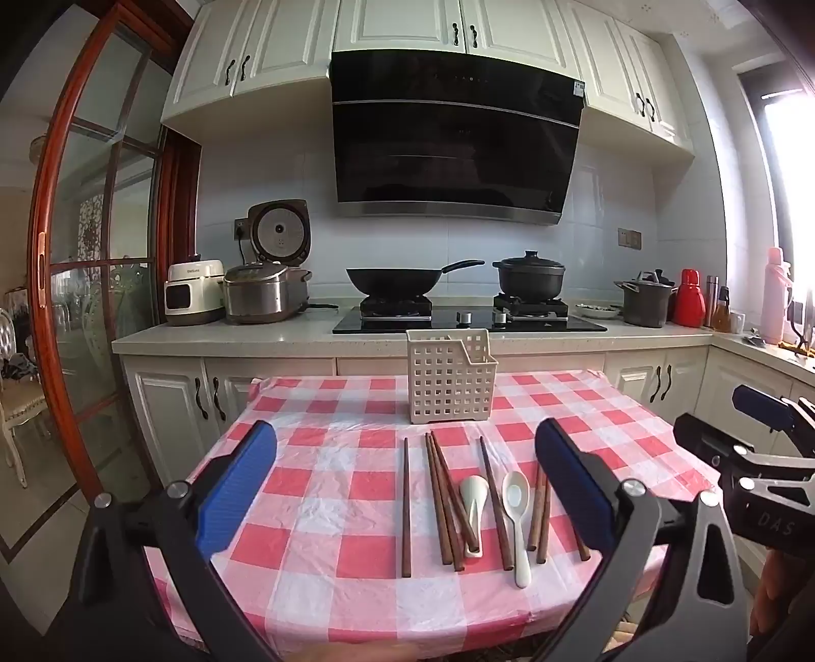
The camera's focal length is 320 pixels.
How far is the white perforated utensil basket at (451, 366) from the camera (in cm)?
54.1
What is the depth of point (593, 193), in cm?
124.4
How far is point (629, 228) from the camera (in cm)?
128.4
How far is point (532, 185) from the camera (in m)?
1.076
